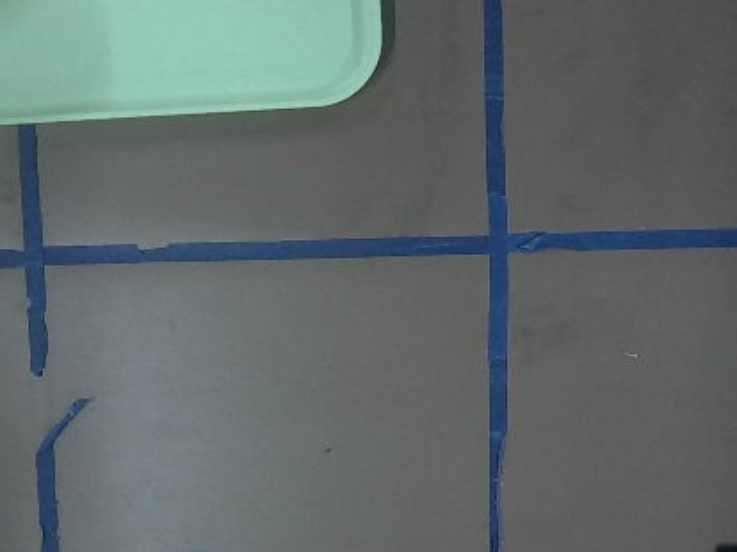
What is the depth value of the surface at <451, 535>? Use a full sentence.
The camera sees the surface at <451, 535> at a depth of 452 mm.
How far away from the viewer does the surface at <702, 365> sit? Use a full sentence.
Along the camera's viewing axis, the surface at <702, 365> is 442 mm out.
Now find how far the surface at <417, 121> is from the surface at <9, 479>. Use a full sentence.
The Euclidean distance from the surface at <9, 479> to the surface at <417, 121> measures 291 mm.
